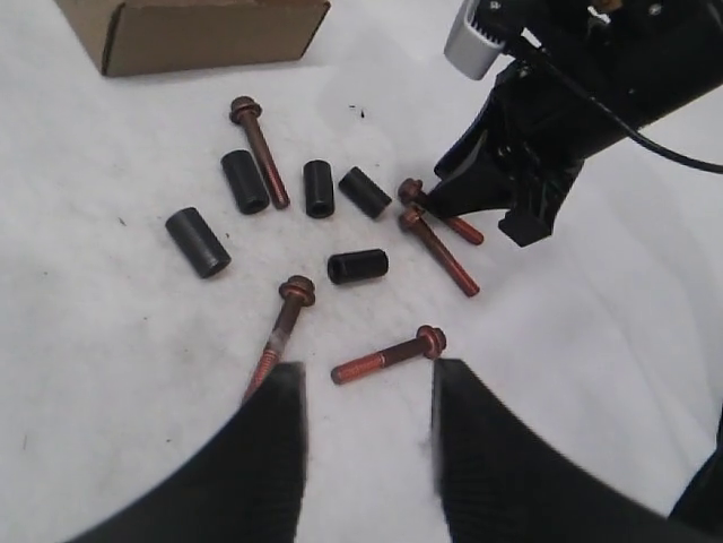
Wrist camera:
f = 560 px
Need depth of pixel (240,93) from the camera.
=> Pixel (240,93) sits about 14.0 in away.
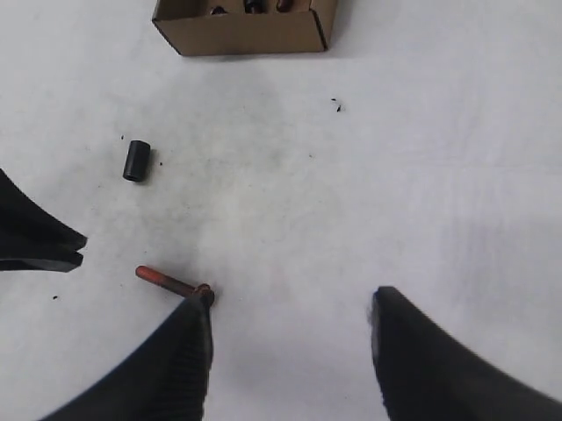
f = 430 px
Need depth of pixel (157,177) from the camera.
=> Pixel (157,177) sits about 15.3 in away.
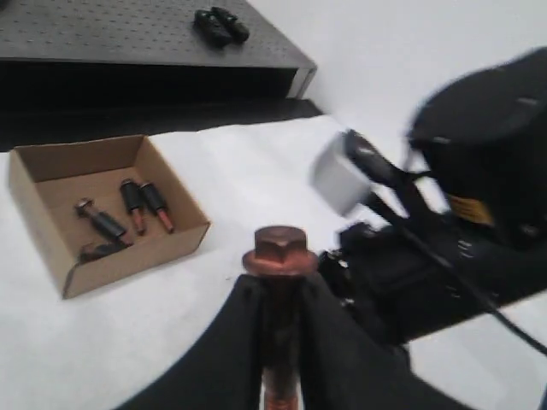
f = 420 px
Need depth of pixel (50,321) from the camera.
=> Pixel (50,321) sits about 14.1 in away.
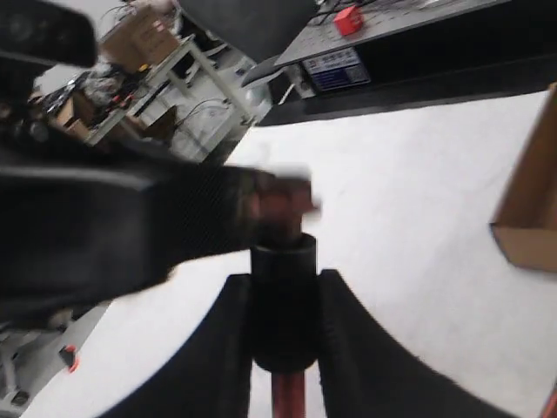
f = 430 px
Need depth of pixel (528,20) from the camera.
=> Pixel (528,20) sits about 17.2 in away.
